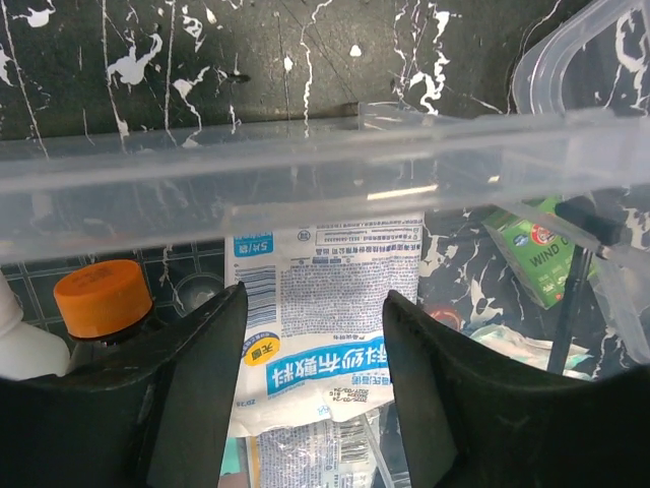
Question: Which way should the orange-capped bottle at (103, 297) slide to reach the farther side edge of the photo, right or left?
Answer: right

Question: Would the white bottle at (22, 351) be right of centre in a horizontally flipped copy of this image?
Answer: yes

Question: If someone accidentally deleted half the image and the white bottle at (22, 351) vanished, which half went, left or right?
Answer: left

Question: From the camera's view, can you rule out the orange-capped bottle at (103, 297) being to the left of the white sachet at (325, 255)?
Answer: no

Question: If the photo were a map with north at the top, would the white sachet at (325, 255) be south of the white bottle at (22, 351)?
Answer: no

